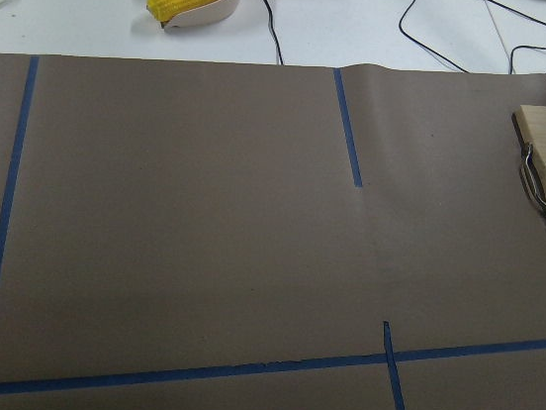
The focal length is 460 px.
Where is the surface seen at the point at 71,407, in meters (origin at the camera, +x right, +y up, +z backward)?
(-0.184, -0.185, -0.425)

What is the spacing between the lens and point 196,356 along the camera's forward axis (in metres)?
0.460

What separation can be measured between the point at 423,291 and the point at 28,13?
2.407ft

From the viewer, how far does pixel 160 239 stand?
50.8 cm

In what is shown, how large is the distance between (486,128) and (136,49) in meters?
0.552

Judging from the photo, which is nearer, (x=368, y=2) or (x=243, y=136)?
(x=243, y=136)

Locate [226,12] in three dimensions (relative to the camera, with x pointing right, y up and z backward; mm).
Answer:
(-81, 331, -793)

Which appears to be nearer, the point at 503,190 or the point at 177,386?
the point at 177,386

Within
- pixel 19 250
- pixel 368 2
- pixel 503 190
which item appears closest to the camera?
pixel 19 250

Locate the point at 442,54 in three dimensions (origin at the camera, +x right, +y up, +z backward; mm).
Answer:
(320, 283, -859)

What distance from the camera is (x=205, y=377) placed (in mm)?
453

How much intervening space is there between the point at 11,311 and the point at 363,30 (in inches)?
28.52

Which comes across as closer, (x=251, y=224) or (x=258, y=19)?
(x=251, y=224)

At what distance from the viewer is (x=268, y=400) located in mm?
451

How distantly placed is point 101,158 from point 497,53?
2.500ft

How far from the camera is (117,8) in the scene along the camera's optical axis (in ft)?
2.561

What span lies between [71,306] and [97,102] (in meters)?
0.254

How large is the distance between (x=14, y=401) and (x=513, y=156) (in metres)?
0.656

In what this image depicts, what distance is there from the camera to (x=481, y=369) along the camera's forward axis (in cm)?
49.5

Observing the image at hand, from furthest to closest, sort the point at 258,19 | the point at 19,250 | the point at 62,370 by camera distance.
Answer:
the point at 258,19 > the point at 19,250 > the point at 62,370

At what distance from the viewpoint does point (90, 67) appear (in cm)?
59.4

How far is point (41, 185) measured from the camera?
51.5 cm

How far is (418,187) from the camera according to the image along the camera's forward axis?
1.929 ft
